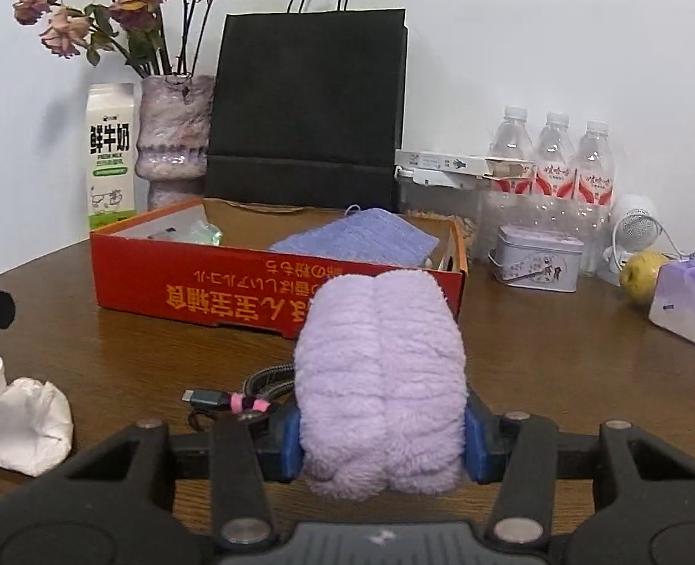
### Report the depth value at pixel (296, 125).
22.0 in

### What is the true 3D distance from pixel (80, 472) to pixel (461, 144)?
25.5 in

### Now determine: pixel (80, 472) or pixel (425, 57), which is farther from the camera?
pixel (425, 57)

